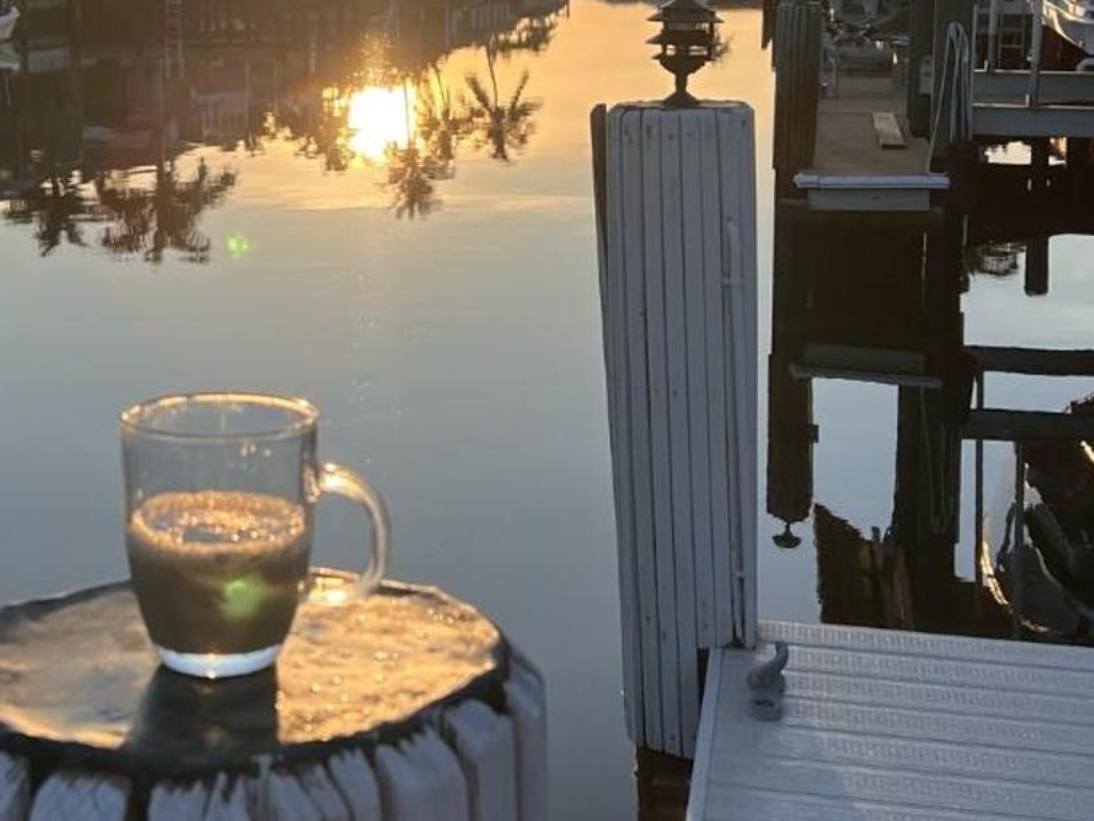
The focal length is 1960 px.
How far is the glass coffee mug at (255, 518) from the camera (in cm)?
190.1
